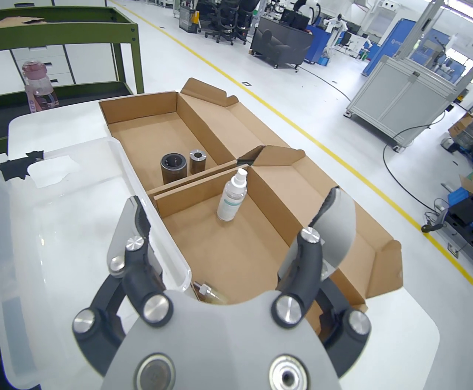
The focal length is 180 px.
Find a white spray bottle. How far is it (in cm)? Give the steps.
Position in the image: (233, 197)
Opposite edges: (223, 190), (243, 199)
Apparent size = sqrt((243 - 223)^2 + (199 - 190)^2) = 22 px
True size ≈ 3.9 cm
Distance from the camera = focal length * true size / apparent size = 180 * 3.9 / 22 = 31.9 cm
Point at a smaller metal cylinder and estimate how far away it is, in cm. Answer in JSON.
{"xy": [197, 160], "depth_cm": 39.9}
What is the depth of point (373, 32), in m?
5.83
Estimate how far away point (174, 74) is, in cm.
212.4
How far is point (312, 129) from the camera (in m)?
2.04
